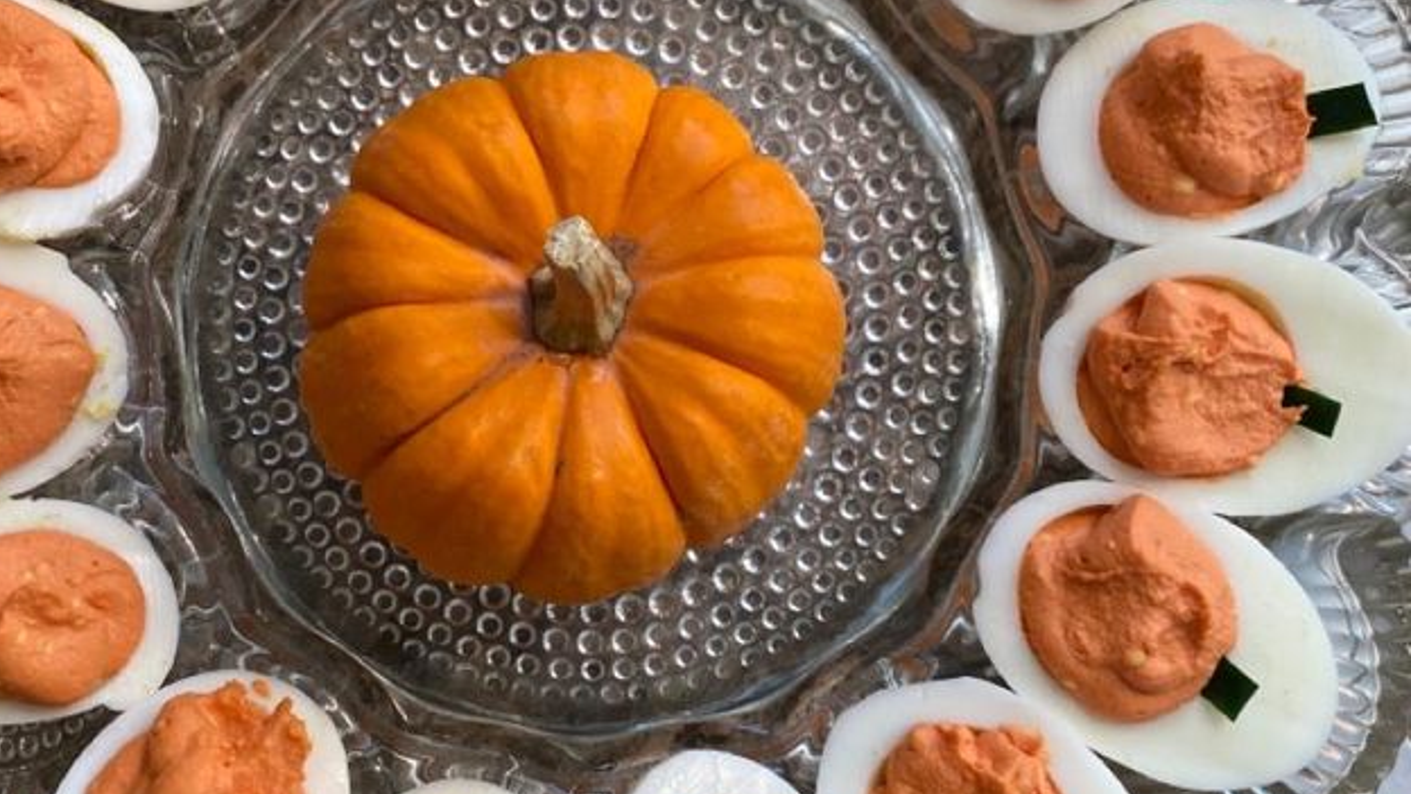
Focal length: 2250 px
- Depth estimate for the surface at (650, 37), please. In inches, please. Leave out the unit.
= 13.5
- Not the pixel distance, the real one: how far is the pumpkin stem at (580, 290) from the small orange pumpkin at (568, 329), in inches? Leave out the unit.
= 0.4
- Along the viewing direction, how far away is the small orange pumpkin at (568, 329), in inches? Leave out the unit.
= 11.8
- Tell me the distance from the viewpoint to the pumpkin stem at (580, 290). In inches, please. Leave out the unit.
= 11.5
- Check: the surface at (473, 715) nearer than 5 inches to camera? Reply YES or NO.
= NO.
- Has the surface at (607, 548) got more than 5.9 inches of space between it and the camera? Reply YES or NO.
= YES.
